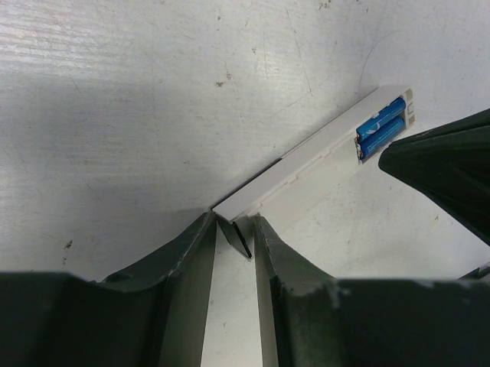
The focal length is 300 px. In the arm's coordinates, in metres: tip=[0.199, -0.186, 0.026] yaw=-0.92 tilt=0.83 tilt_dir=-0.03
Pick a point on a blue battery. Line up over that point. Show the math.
Blue battery: at (396, 106)
Spot straight below the gripper: (233, 221)
Error right in the image ≈ 0.112 m
Error up in the image ≈ 0.055 m
Image right, in the arm's axes = (cos(yaw), sin(yaw)) = (cos(-0.92), sin(-0.92)) = (0.606, -0.796)
Image up, in the arm's axes = (-sin(yaw), cos(yaw)) = (0.796, 0.606)
Move = error right × image right + error up × image up = 0.112 × (0.606, -0.796) + 0.055 × (0.796, 0.606) = (0.112, -0.056) m
Goal = tip + move = (0.199, -0.186) + (0.112, -0.056) = (0.311, -0.242) m
Length of the move = √(0.112² + (-0.056)²) = 0.125 m
Already lined up (within 0.02 m)? 0.125 ≥ 0.02, so no
